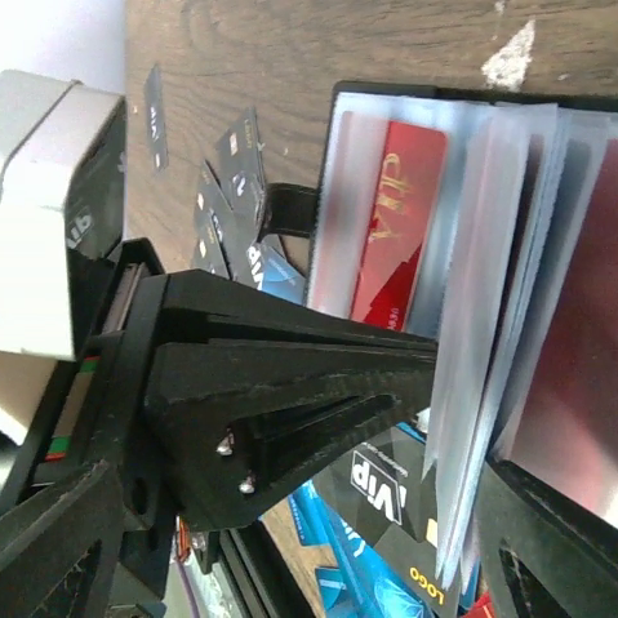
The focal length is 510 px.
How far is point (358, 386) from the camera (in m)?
0.132
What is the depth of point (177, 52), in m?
0.363
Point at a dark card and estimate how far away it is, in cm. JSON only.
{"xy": [154, 101], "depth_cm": 43.1}
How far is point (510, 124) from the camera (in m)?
0.110
